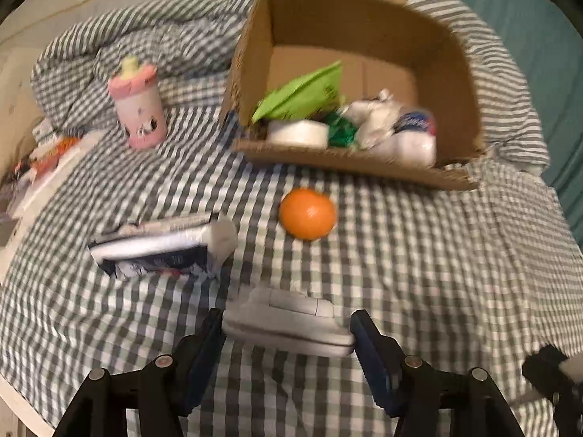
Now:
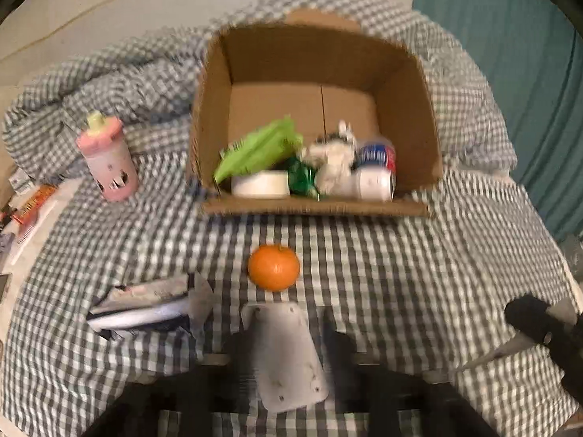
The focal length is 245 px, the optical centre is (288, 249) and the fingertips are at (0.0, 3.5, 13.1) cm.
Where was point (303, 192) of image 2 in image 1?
[343, 146]
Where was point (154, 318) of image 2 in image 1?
[166, 246]
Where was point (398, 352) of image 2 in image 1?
[433, 326]
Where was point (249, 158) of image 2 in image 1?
[291, 99]
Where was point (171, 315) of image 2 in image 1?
[186, 244]
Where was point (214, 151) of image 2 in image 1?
[252, 99]
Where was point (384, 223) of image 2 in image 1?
[421, 193]
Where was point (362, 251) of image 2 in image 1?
[398, 215]
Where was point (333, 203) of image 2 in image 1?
[374, 159]
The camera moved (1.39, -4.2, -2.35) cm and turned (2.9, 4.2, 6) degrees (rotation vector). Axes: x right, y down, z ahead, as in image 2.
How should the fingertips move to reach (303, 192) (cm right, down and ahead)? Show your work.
Same point in image 1: (343, 146)
Lens distortion: too large to triangulate
Estimated depth ~ 30.6 cm
Right of the camera ~ 1.8 cm
Down from the camera ~ -7.3 cm
Offset = (right, down, depth) - fingertips = (1.8, -7.3, 30.6) - (0.0, 3.5, 13.1) = (1.8, -10.8, 17.5) cm
Is that point where the fingertips would close? no
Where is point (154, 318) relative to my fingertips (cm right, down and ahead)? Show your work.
Same point in image 1: (166, 246)
Lens distortion: too large to triangulate
Estimated depth ~ 17.9 cm
Right of the camera ~ -11.4 cm
Down from the camera ~ 5.8 cm
Offset = (right, down, depth) - fingertips = (-11.4, 5.8, 17.9) - (0.0, 3.5, 13.1) = (-11.4, 2.3, 4.8) cm
Is that point where the fingertips would close? no
